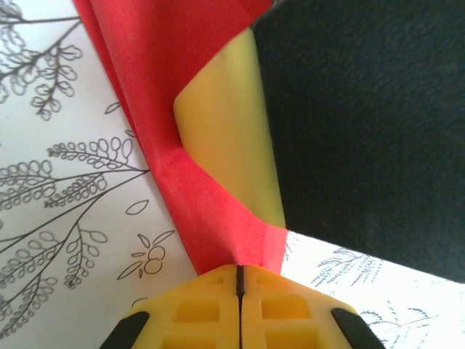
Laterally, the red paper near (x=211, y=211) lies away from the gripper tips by 0.9 cm to the left.
